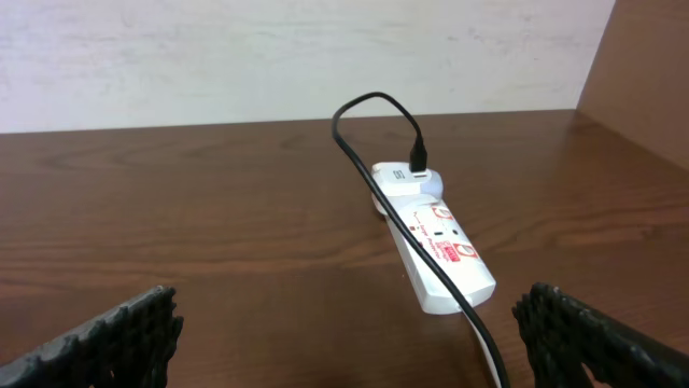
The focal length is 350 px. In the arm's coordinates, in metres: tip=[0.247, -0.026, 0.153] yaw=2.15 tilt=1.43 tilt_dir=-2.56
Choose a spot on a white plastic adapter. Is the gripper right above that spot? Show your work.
White plastic adapter: pixel (412, 190)
Going straight down, the gripper lands: below the picture
Gap right in the picture: about 0.068 m
Gap up in the picture: about 0.232 m
Picture right, in the arm's axes = (cos(yaw), sin(yaw)) = (cos(2.15), sin(2.15)) = (-0.547, 0.837)
Picture up, in the arm's axes = (-sin(yaw), cos(yaw)) = (-0.837, -0.547)
Move = gap right * picture right + gap up * picture up = 0.068 * (-0.547, 0.837) + 0.232 * (-0.837, -0.547) = (-0.231, -0.070) m
Target = tip + move = (0.247, -0.026) + (-0.231, -0.070) = (0.016, -0.096) m
Distance to move = sqrt((-0.231)^2 + (-0.070)^2) = 0.241 m
Lined up (within 0.02 m)? 0.241 >= 0.02, so no
